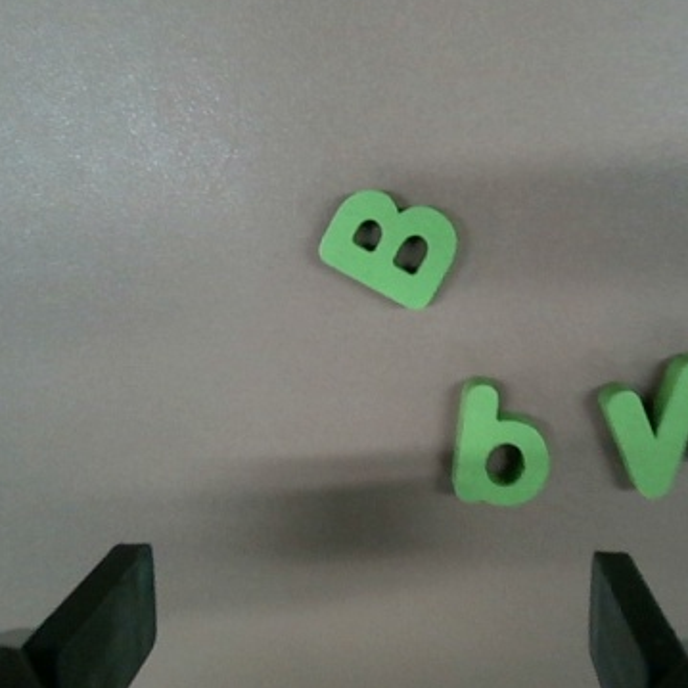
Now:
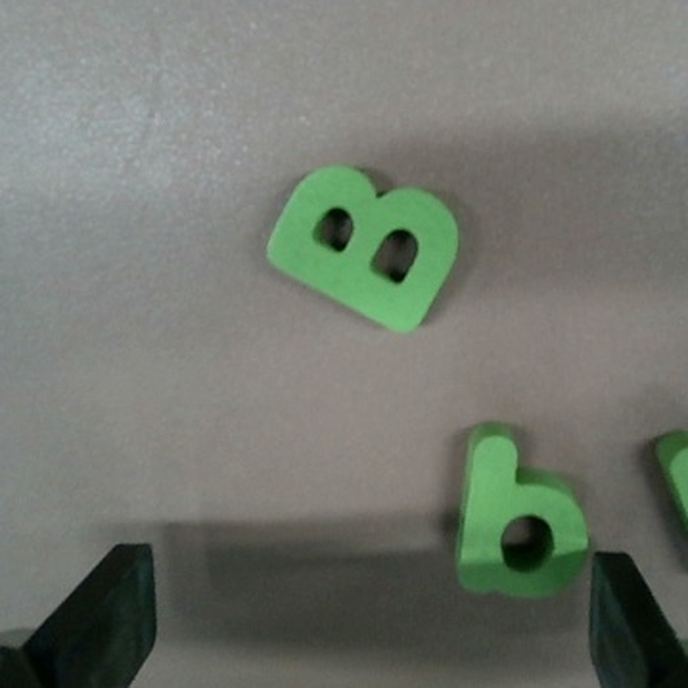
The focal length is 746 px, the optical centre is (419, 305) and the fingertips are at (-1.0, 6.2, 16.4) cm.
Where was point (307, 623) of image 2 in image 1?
[340, 531]
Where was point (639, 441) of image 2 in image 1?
[585, 390]
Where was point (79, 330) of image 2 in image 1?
[171, 310]
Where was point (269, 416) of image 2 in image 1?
[314, 374]
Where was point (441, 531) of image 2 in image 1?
[441, 457]
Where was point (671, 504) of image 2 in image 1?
[608, 435]
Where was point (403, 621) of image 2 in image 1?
[413, 527]
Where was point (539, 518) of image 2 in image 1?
[513, 445]
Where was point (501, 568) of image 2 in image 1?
[486, 483]
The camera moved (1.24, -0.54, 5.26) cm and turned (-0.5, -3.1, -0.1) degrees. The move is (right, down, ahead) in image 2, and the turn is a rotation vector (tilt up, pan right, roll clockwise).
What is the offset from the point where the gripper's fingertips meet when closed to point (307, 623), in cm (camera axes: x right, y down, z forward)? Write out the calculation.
Match in image 1: (340, 531)
Lens distortion: small
Without the rotation = (340, 531) rotated by (0.5, 3.1, 0.1) degrees = (380, 523)
Shift in y = 523 − 623 = -100 px
Pixels from centre = 523 − 305 = 218 px
Depth = (focal length × move down − pixels from centre × move ahead) / shift = (746 × (-0.54) − 218 × 5.26) / (-100) = (-402.84 − 1146.68) / (-100) = -1549.52 / (-100) = 15.5 cm
Right of the camera = (x − centre x) × depth / focal length = (307 − 419) × 15.5 / 746 = -2.3 cm
Down from the camera = (y − centre y) × depth / focal length = (623 − 305) × 15.5 / 746 = 6.6 cm
Offset = (right, down, depth) − fingertips = (-2.3, 6.6, 15.5) − (-1.0, 6.2, 16.4) = (-1.3, 0.4, -0.9) cm
Between the fingers? yes
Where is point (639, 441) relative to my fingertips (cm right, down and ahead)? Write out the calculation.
Match in image 1: (585, 390)
Lens distortion: small
Without the rotation = (585, 390) rotated by (0.5, 3.1, 0.1) degrees = (628, 385)
Shift in y = 385 − 441 = -56 px
Pixels from centre = 385 − 305 = 80 px
Depth = (focal length × move down − pixels from centre × move ahead) / shift = (746 × (-0.54) − 80 × 5.26) / (-56) = (-402.84 − 420.8) / (-56) = -823.64 / (-56) = 14.7 cm
Right of the camera = (x − centre x) × depth / focal length = (639 − 419) × 14.7 / 746 = 4.3 cm
Down from the camera = (y − centre y) × depth / focal length = (441 − 305) × 14.7 / 746 = 2.7 cm
Offset = (right, down, depth) − fingertips = (4.3, 2.7, 14.7) − (-1.0, 6.2, 16.4) = (5.3, -3.5, -1.7) cm
Between the fingers? no
